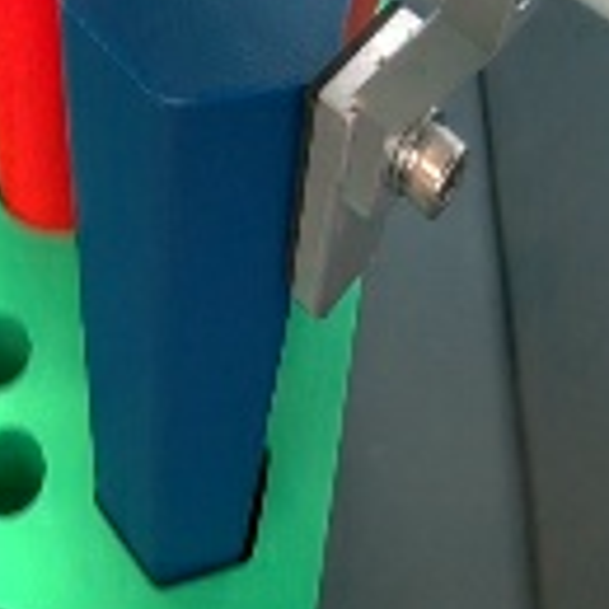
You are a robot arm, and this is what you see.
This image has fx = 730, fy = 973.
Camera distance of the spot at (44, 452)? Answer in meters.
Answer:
The estimated depth of the spot at (44, 452) from the camera is 0.209 m.
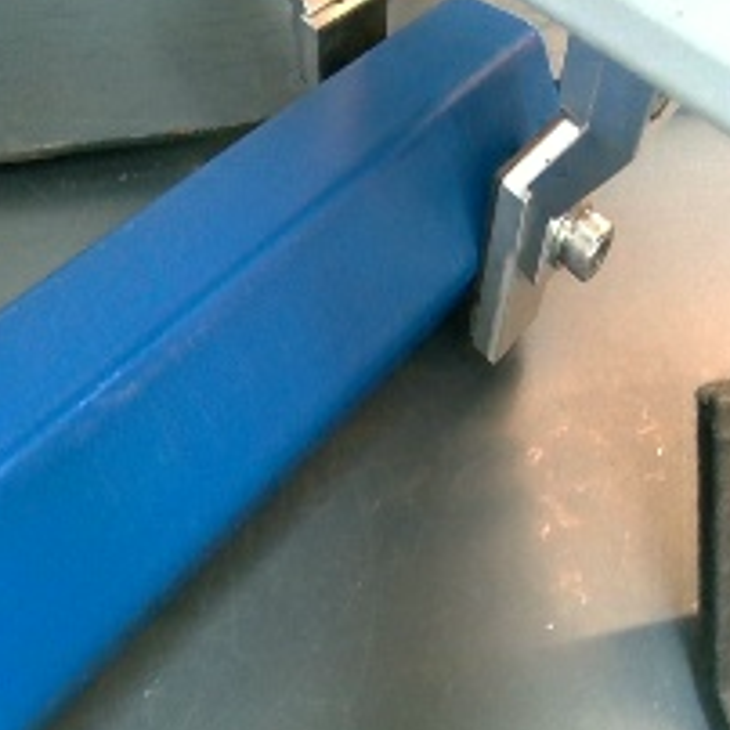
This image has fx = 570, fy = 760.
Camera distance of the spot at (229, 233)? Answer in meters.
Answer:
The estimated depth of the spot at (229, 233) from the camera is 0.114 m.
